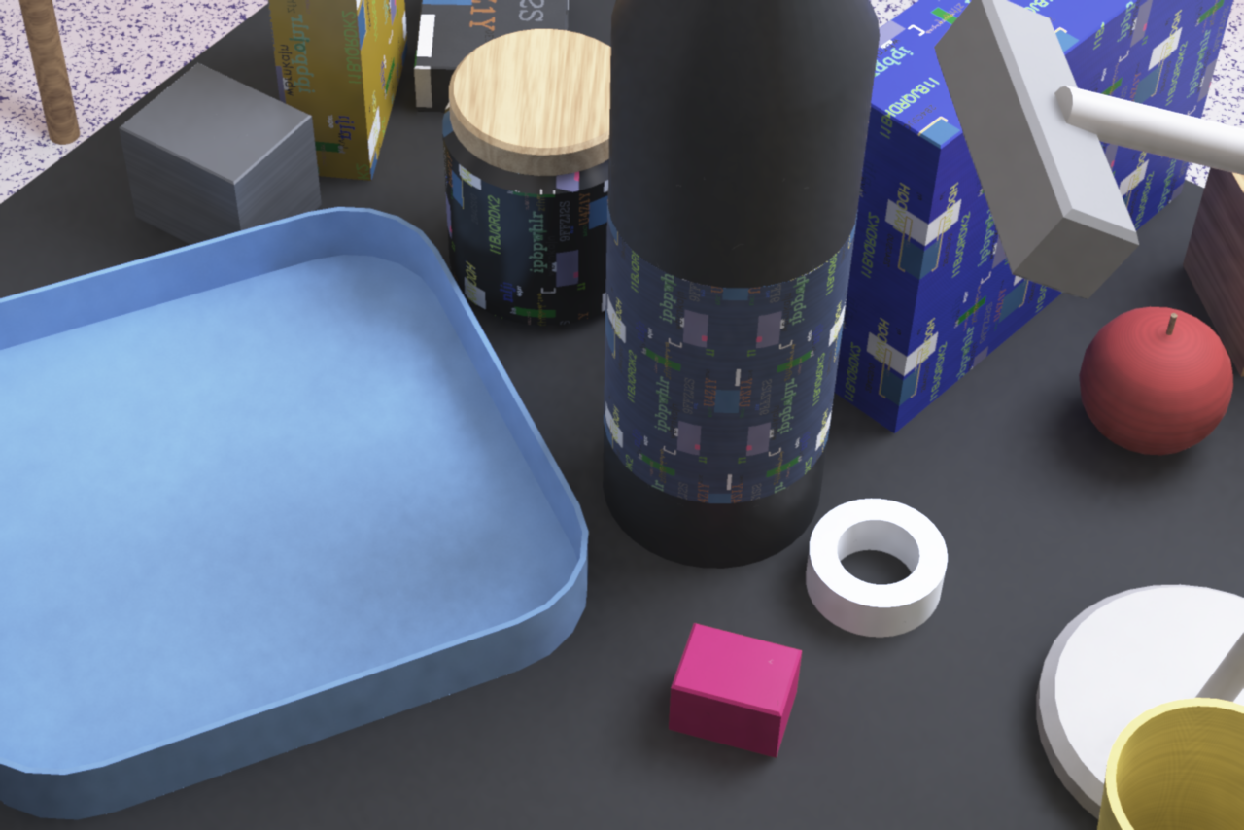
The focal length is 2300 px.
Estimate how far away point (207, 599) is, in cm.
87.8
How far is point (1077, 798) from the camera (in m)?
0.823
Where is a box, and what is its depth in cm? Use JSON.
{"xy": [219, 158], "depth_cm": 96.8}
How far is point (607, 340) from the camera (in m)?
0.850
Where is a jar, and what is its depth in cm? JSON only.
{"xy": [530, 176], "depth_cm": 91.7}
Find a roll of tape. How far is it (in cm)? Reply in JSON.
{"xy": [865, 599], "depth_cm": 86.4}
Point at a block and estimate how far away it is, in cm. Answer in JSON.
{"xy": [734, 690], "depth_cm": 82.4}
